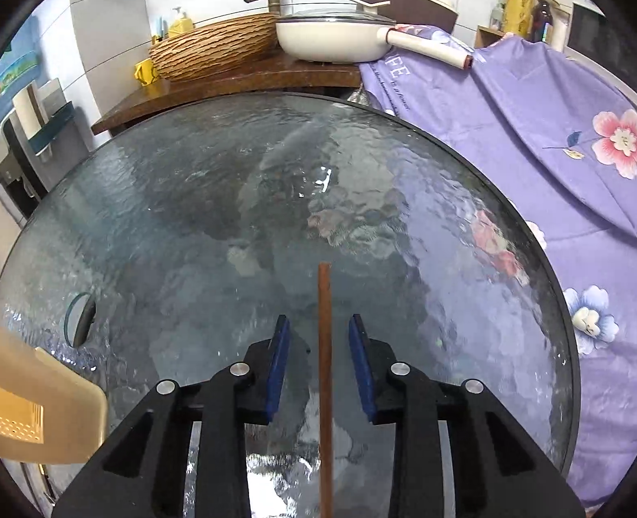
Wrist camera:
| pixel (x=265, y=143) depth (from camera) (centimeters) | 24.3 |
| camera depth of pixel (x=427, y=379) (centimeters) | 7.0 |
| less depth (pixel (x=249, y=156) vs pixel (x=412, y=352)) | pixel (x=412, y=352) |
| 3D distance between pixel (x=427, y=379) and pixel (x=334, y=310) (centimeters) | 7.7 |
| measured depth of pixel (x=424, y=304) (centimeters) | 14.1 |
